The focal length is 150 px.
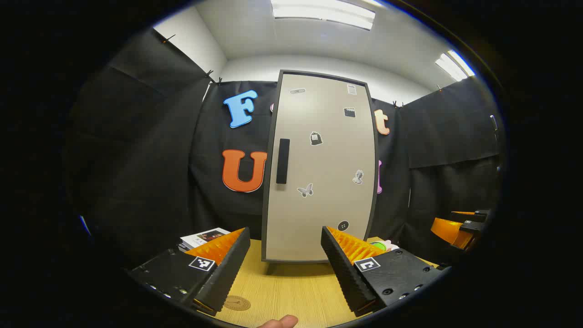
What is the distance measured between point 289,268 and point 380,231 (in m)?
0.84

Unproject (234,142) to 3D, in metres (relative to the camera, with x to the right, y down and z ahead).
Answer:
(-0.378, -0.171, 0.930)

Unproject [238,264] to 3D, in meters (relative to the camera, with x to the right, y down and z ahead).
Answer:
(-0.046, 0.100, 0.095)

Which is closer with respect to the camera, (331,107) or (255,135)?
(331,107)

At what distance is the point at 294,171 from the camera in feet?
1.44

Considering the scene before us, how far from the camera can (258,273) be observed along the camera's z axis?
17.21 inches

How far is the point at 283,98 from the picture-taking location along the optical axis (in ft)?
1.52

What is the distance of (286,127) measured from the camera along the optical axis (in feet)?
1.48

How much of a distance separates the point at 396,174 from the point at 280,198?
1.03 metres

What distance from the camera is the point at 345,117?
0.46m

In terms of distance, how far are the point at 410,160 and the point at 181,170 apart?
5.547 ft

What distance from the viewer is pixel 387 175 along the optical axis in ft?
3.11

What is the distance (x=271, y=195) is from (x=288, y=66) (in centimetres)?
148.2

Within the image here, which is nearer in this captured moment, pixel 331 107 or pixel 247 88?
pixel 331 107

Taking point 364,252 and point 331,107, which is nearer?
point 364,252

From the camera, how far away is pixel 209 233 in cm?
54.8

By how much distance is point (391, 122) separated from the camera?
994 millimetres
